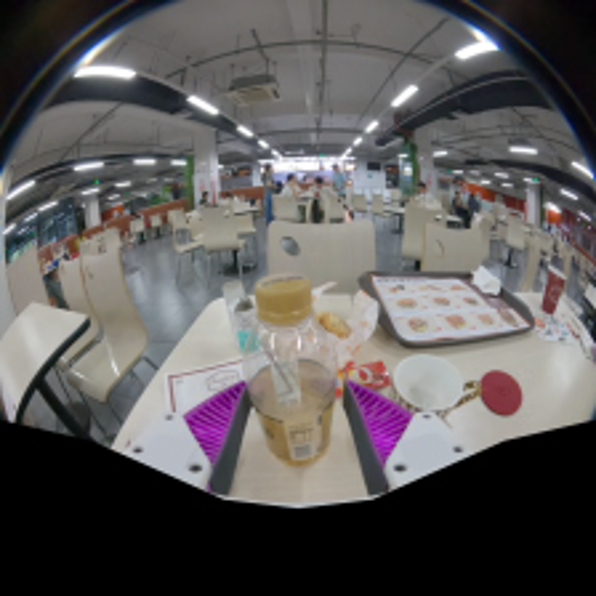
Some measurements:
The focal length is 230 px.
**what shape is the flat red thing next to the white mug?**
round, like a disc

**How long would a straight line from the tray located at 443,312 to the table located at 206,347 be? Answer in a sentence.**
It comes to 0.442 m.

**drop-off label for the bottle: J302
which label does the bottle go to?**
J302

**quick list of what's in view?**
A capped bottle, a white mug, a red disc, a tray with a printed paper liner, a red cup, food in a wrapper, tables and chairs.

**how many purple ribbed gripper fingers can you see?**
two

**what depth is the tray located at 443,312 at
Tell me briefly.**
About 0.395 m.

